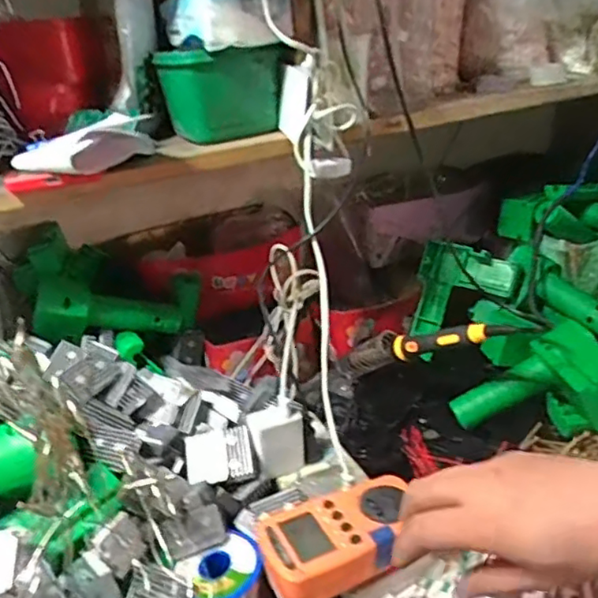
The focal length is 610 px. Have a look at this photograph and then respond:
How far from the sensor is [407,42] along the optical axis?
25.14 inches

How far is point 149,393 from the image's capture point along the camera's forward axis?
0.577 metres

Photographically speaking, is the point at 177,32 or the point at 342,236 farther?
the point at 342,236

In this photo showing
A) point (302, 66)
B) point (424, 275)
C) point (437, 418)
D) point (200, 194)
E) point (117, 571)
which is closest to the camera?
point (117, 571)

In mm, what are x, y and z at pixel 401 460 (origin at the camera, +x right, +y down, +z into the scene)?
(98, 153, 583)

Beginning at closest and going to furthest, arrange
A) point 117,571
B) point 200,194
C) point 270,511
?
point 117,571
point 270,511
point 200,194

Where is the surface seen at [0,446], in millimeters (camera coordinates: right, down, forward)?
(-224, 110, 461)

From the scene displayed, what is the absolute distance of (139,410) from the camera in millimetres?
572

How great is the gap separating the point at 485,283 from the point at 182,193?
43.5 cm

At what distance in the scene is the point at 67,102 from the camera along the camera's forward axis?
644 millimetres

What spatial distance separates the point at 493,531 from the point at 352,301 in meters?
0.621

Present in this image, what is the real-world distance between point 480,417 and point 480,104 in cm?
34.2

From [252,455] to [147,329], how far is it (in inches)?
8.05

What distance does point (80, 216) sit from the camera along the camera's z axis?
871mm

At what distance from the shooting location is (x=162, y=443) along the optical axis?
53.8 cm

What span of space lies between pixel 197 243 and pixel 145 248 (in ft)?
0.241

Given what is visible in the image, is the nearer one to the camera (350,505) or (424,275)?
(350,505)

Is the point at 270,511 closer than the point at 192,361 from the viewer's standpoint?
Yes

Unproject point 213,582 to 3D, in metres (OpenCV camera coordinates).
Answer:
(-0.060, 0.200, 0.432)

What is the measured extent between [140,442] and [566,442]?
15.31 inches

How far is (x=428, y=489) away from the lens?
35.3 centimetres

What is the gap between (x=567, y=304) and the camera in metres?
0.713

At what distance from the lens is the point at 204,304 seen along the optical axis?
75.2 cm
